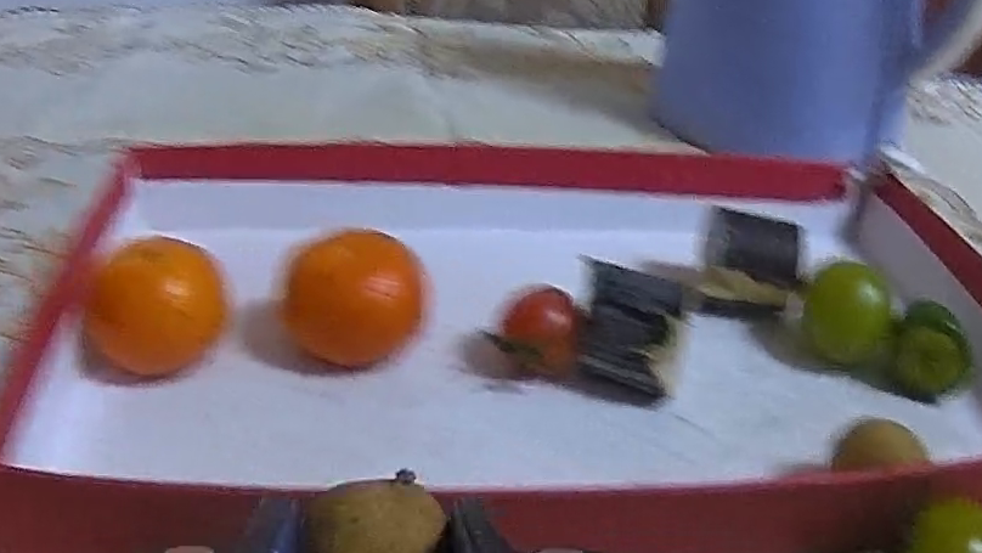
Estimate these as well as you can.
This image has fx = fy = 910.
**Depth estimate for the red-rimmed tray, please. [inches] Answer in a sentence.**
The image puts the red-rimmed tray at a depth of 9.4 inches.

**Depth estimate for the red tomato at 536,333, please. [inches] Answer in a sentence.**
The image puts the red tomato at 536,333 at a depth of 10.4 inches.

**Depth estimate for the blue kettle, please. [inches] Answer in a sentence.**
The image puts the blue kettle at a depth of 16.5 inches.

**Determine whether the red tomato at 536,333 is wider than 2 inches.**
No

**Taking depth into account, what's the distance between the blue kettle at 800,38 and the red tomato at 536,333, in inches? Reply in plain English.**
Straight-line distance, the blue kettle at 800,38 to the red tomato at 536,333: 10.7 inches.

